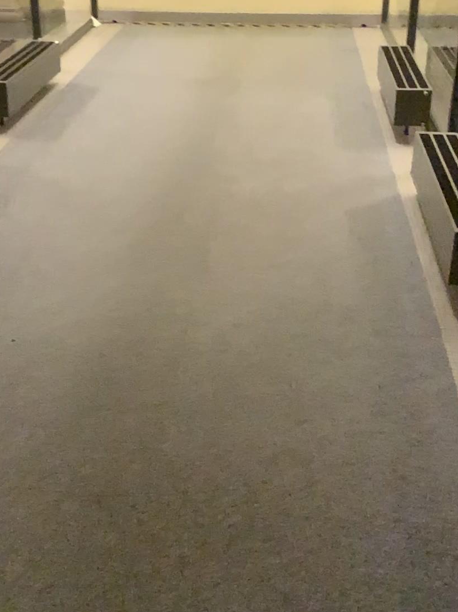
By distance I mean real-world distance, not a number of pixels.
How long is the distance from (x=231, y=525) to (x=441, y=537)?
50cm

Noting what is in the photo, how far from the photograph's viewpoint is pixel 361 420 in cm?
263

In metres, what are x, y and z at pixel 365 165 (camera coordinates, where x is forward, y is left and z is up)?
(4.50, -0.70, 0.72)

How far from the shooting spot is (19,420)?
2.61m

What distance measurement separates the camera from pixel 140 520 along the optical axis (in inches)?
88.3

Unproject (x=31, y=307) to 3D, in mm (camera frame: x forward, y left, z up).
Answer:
(3220, 716, -5)

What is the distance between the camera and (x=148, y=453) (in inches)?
97.6

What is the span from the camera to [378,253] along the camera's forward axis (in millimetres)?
3628

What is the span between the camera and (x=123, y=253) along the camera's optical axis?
11.9ft

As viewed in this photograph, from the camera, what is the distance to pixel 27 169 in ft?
14.7

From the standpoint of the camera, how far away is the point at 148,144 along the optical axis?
478cm

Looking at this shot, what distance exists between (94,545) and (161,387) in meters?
0.69

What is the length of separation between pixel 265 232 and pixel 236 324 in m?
0.80

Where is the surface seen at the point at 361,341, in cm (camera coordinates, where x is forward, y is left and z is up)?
(302, -45, -12)

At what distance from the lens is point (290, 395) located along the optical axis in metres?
2.74
